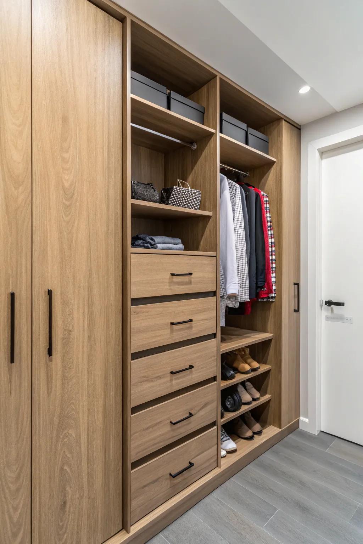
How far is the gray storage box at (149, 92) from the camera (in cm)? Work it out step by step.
Edges: (131, 70), (166, 108)
Real span parallel to the image plane ~ 26.7 cm
Apparent span = sqrt((166 - 131)**2 + (108 - 70)**2) = 52 px
Focal length ~ 300 px
Distance = focal length * real span / apparent span = 300 * 26.7 / 52 = 154.0 cm
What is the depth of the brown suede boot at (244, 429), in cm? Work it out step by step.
Edges: (233, 419), (251, 439)
Real span parallel to the image plane ~ 19.3 cm
Apparent span = sqrt((251 - 233)**2 + (439 - 419)**2) = 27 px
Distance = focal length * real span / apparent span = 300 * 19.3 / 27 = 214.4 cm
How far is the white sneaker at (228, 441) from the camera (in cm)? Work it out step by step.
Edges: (220, 429), (236, 450)
Real span parallel to the image plane ~ 17.0 cm
Apparent span = sqrt((236 - 220)**2 + (450 - 429)**2) = 26 px
Distance = focal length * real span / apparent span = 300 * 17.0 / 26 = 196.2 cm
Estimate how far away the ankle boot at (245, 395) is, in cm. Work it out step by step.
Edges: (240, 384), (248, 404)
Real span parallel to the image plane ~ 16.1 cm
Apparent span = sqrt((248 - 240)**2 + (404 - 384)**2) = 22 px
Distance = focal length * real span / apparent span = 300 * 16.1 / 22 = 219.5 cm
